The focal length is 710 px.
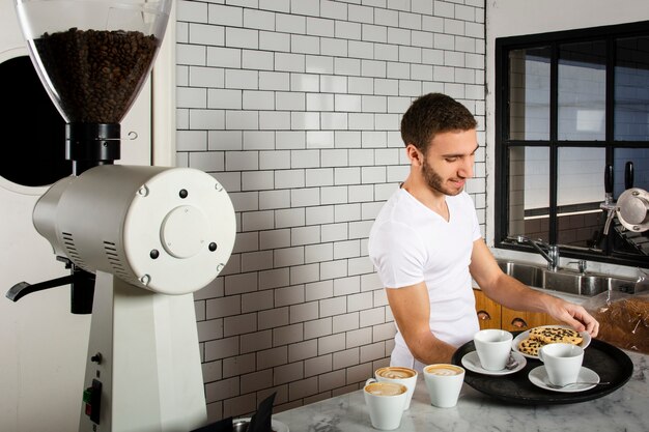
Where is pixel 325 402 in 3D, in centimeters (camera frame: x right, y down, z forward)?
(0, 52, 197)

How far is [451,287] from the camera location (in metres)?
2.63

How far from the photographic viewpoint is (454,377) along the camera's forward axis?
1824 mm

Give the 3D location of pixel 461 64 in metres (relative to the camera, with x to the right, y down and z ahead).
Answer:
(0.81, -0.90, 4.22)

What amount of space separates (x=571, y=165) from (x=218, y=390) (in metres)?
2.36

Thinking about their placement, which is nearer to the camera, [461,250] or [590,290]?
[461,250]

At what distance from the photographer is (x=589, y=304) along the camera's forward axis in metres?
3.01

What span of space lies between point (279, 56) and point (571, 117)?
172 centimetres

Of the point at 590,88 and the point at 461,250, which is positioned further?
the point at 590,88

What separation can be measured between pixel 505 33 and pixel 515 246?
49.9 inches

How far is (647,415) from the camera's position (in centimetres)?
182

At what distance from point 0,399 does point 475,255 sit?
6.23 feet

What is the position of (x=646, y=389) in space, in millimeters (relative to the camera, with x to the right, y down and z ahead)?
(904, 486, 2000)

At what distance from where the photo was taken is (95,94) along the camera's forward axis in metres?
1.64

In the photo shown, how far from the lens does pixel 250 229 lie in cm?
329

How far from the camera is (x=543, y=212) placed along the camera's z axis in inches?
169

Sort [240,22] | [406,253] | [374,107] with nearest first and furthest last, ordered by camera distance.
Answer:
[406,253]
[240,22]
[374,107]

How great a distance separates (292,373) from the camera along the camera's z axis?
138 inches

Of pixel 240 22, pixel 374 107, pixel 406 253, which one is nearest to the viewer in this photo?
pixel 406 253

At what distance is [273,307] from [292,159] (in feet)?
2.35

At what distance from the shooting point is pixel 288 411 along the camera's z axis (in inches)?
75.9

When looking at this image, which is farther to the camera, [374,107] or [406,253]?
[374,107]

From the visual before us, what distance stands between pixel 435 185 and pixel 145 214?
1.42 m
